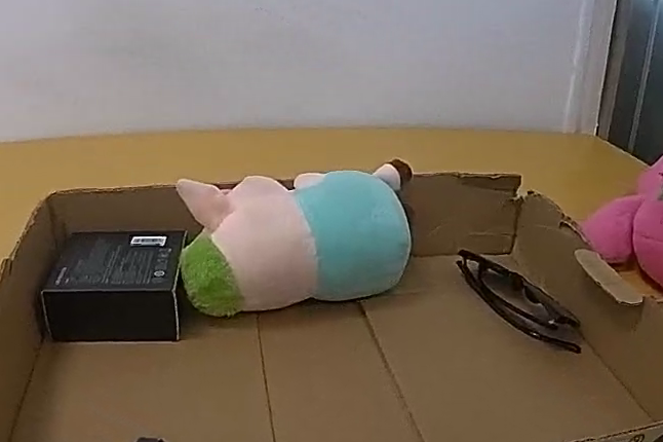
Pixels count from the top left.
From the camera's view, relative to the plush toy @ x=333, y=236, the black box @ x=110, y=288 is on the left.
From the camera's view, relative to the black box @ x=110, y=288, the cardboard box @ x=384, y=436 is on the right.
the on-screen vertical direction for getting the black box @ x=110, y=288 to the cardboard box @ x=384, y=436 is down
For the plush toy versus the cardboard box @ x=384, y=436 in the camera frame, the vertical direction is up.
